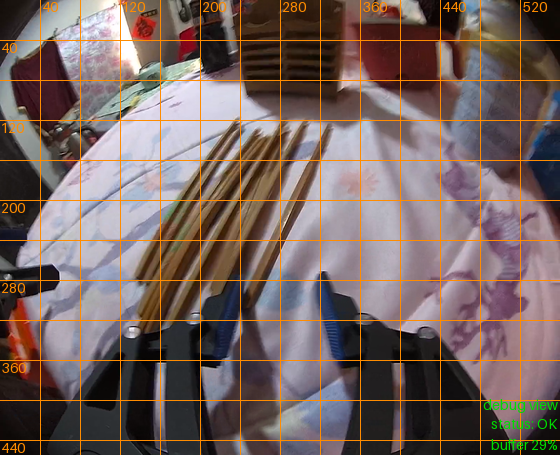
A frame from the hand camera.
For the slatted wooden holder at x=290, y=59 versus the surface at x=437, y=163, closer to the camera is the surface at x=437, y=163.
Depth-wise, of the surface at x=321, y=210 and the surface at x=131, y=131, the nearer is the surface at x=321, y=210.
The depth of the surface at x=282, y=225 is 15.3 cm.
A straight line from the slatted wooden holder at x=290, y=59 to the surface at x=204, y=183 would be 20.3 cm long.
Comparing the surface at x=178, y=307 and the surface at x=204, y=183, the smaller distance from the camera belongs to the surface at x=178, y=307.
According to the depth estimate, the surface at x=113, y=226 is 16.6 cm from the camera.
